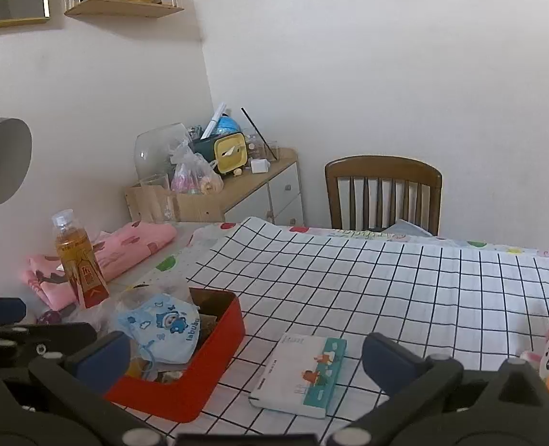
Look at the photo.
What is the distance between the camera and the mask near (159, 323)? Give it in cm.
41.6 centimetres.
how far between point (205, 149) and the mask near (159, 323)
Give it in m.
0.865 metres.
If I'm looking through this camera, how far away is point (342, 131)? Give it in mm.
1340 millimetres.
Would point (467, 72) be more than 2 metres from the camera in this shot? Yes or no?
No.
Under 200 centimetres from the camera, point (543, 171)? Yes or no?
Yes.
